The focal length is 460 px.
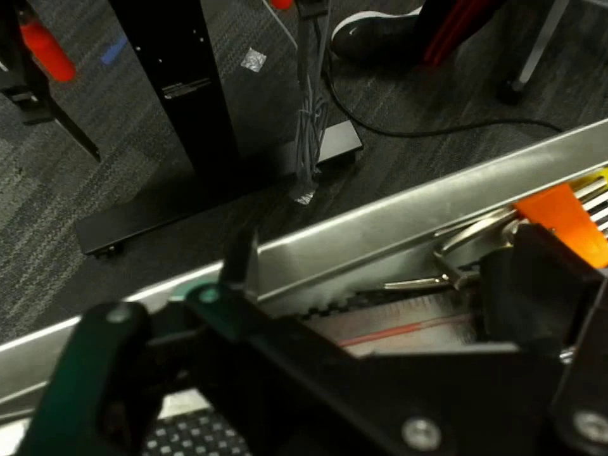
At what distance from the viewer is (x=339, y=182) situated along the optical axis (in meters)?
0.999

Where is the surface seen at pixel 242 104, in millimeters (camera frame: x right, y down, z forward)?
(-137, -280, 1055)

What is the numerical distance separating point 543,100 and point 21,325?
3.923 ft

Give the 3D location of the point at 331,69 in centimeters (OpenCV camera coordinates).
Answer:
(6.4, -36.3, 106.7)

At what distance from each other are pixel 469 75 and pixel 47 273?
100.6cm

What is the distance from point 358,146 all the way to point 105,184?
0.546 meters

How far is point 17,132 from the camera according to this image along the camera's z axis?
3.446 feet

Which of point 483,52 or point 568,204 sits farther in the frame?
point 483,52

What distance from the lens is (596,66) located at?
1.051 metres

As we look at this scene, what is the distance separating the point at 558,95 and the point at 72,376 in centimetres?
117.7

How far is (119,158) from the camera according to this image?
1.030 meters

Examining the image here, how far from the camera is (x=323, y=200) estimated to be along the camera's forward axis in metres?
0.989

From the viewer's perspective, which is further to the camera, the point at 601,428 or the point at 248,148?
the point at 248,148

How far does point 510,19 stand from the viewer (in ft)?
3.587

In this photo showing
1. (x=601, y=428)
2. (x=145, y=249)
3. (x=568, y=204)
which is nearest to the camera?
(x=601, y=428)

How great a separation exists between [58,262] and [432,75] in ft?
2.960

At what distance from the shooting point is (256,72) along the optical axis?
3.545 ft

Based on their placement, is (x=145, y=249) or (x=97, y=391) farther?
(x=145, y=249)

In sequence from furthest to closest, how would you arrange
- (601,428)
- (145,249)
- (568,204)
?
(145,249) → (568,204) → (601,428)

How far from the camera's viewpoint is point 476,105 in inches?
40.72

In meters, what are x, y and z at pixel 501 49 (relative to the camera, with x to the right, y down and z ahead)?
(0.461, -0.418, 1.072)

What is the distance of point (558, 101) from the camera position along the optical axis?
3.374 feet

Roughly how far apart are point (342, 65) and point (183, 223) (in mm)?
510
